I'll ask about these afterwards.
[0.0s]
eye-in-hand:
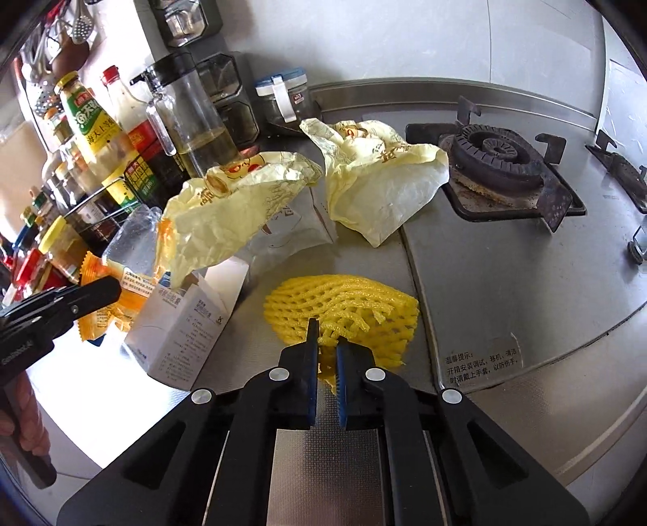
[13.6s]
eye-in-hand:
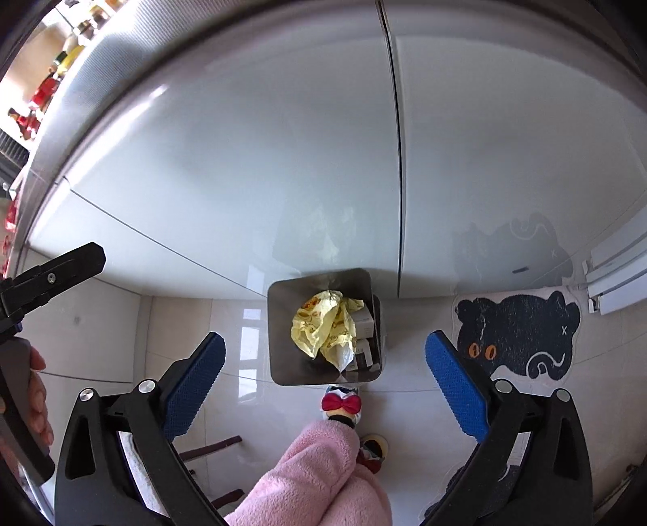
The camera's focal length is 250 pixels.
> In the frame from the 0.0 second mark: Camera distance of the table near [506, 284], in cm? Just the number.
14.1
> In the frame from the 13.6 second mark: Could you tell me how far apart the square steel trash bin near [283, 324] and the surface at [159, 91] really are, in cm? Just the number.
43.5
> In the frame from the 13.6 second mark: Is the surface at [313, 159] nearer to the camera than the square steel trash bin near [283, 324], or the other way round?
surface at [313, 159]
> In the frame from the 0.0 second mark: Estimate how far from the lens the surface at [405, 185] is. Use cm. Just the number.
18.9
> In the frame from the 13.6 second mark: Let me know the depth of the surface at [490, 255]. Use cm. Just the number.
35.7
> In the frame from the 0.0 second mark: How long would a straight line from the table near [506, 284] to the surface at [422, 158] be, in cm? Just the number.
11.8
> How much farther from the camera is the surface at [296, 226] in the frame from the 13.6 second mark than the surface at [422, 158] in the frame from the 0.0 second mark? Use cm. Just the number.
12.1
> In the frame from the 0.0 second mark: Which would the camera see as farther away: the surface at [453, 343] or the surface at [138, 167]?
surface at [138, 167]
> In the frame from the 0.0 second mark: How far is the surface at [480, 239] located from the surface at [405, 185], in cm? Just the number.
7.5
